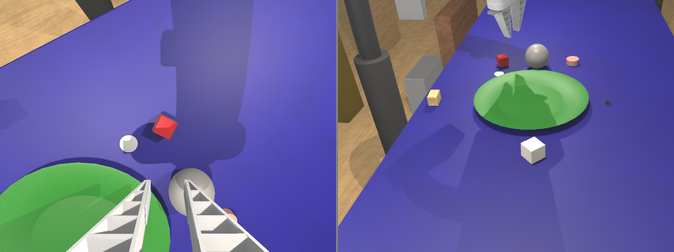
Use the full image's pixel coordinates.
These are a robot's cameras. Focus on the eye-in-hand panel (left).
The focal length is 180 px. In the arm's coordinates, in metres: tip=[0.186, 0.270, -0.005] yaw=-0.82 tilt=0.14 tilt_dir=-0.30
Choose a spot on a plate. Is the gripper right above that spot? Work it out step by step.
Plate: pixel (70, 208)
Spot straight below the gripper: (159, 153)
Error right in the picture ~ -0.117 m
Error up in the picture ~ -0.068 m
Picture right, in the arm's axes = (cos(yaw), sin(yaw)) = (cos(-0.82), sin(-0.82)) = (0.682, -0.731)
Picture up, in the arm's axes = (-sin(yaw), cos(yaw)) = (0.731, 0.682)
Move = error right * picture right + error up * picture up = -0.117 * (0.682, -0.731) + (-0.068) * (0.731, 0.682) = (-0.130, 0.039) m
Goal = tip + move = (0.186, 0.270) + (-0.130, 0.039) = (0.056, 0.309) m
Distance to move = sqrt((-0.130)**2 + 0.039**2) = 0.136 m
Lined up (within 0.02 m)? 0.136 >= 0.02, so no
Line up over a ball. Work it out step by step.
Ball: pixel (179, 185)
Spot straight below the gripper: (159, 153)
Error right in the picture ~ 0.020 m
Error up in the picture ~ -0.024 m
Picture right, in the arm's axes = (cos(yaw), sin(yaw)) = (cos(-0.82), sin(-0.82)) = (0.682, -0.731)
Picture up, in the arm's axes = (-sin(yaw), cos(yaw)) = (0.731, 0.682)
Move = error right * picture right + error up * picture up = 0.020 * (0.682, -0.731) + (-0.024) * (0.731, 0.682) = (-0.004, -0.031) m
Goal = tip + move = (0.186, 0.270) + (-0.004, -0.031) = (0.182, 0.239) m
Distance to move = sqrt((-0.004)**2 + (-0.031)**2) = 0.031 m
Lined up before the move (within 0.02 m)? 0.031 >= 0.02, so no
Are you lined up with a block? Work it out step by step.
Block: pixel (164, 127)
Spot straight below the gripper: (159, 153)
Error right in the picture ~ 0.005 m
Error up in the picture ~ 0.041 m
Picture right, in the arm's axes = (cos(yaw), sin(yaw)) = (cos(-0.82), sin(-0.82)) = (0.682, -0.731)
Picture up, in the arm's axes = (-sin(yaw), cos(yaw)) = (0.731, 0.682)
Move = error right * picture right + error up * picture up = 0.005 * (0.682, -0.731) + 0.041 * (0.731, 0.682) = (0.033, 0.024) m
Goal = tip + move = (0.186, 0.270) + (0.033, 0.024) = (0.219, 0.294) m
Distance to move = sqrt(0.033**2 + 0.024**2) = 0.041 m
Lined up (within 0.02 m)? 0.041 >= 0.02, so no
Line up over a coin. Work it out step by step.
Coin: pixel (129, 143)
Spot straight below the gripper: (159, 153)
Error right in the picture ~ -0.039 m
Error up in the picture ~ 0.016 m
Picture right, in the arm's axes = (cos(yaw), sin(yaw)) = (cos(-0.82), sin(-0.82)) = (0.682, -0.731)
Picture up, in the arm's axes = (-sin(yaw), cos(yaw)) = (0.731, 0.682)
Move = error right * picture right + error up * picture up = -0.039 * (0.682, -0.731) + 0.016 * (0.731, 0.682) = (-0.015, 0.039) m
Goal = tip + move = (0.186, 0.270) + (-0.015, 0.039) = (0.171, 0.309) m
Distance to move = sqrt((-0.015)**2 + 0.039**2) = 0.042 m
Lined up before the move (within 0.02 m)? 0.042 >= 0.02, so no
